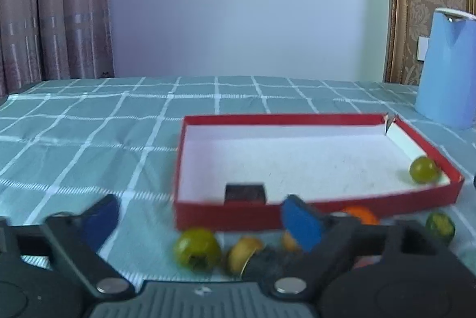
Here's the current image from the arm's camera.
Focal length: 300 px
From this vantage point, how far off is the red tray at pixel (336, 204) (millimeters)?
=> I'd estimate 222 mm.
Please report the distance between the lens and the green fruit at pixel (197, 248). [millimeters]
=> Around 193 mm.
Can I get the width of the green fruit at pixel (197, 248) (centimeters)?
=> Close to 3.3 cm.
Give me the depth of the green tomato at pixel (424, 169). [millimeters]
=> Roughly 272 mm.
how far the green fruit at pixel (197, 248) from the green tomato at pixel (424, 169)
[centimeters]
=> Close to 26.7 cm.
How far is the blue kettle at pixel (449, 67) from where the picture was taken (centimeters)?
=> 43.0 cm or so.
